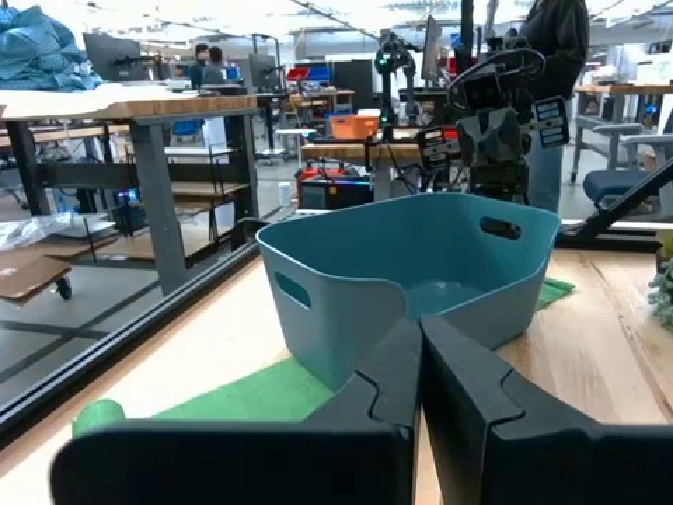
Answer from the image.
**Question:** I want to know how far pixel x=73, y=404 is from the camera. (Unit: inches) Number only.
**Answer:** 16.0

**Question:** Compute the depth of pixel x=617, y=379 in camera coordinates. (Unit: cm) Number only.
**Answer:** 37.6

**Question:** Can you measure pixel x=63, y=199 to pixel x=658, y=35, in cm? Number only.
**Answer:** 532.7

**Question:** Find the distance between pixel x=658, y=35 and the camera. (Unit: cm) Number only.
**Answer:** 421.6

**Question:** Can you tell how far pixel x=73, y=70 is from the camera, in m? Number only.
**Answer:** 1.724

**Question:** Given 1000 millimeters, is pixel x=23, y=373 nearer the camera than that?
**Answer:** No

